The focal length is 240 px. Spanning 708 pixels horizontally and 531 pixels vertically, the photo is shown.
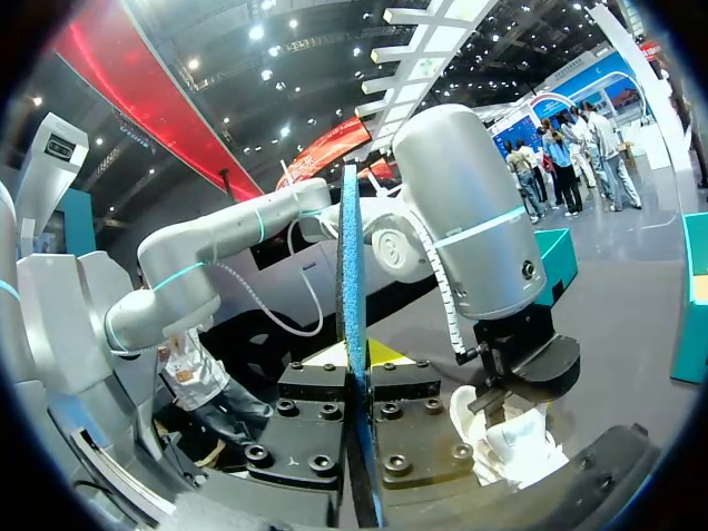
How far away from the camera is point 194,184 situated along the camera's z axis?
559.9 centimetres

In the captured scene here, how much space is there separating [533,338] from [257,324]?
2781mm

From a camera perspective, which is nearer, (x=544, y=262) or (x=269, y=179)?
(x=544, y=262)

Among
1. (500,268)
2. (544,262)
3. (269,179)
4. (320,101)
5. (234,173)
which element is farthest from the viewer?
(269,179)

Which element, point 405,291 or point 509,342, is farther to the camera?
point 405,291

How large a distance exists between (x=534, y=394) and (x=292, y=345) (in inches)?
109.85

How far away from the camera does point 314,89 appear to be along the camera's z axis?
508.0 centimetres

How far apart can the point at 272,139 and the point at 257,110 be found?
1198mm

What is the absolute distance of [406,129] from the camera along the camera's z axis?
17.6cm

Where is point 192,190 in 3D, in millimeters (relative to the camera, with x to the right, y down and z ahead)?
(-4950, -2200, 5705)

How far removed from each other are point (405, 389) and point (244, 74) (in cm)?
635.5

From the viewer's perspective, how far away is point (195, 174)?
17.726ft

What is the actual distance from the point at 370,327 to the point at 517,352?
2.888 feet

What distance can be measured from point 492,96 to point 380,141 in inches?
205.06

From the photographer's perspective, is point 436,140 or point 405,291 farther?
point 405,291

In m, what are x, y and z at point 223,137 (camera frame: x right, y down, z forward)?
(-3.657, -3.489, 5.113)

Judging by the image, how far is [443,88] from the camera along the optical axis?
19.770 ft

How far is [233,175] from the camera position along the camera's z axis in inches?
245.31

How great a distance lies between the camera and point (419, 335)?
2.412ft

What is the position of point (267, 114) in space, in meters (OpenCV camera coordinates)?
(-2.388, -4.090, 5.175)

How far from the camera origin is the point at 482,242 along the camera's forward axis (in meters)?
0.16

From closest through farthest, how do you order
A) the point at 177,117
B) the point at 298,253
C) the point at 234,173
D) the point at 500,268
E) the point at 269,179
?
the point at 500,268 < the point at 298,253 < the point at 177,117 < the point at 234,173 < the point at 269,179

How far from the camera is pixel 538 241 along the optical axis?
0.58m
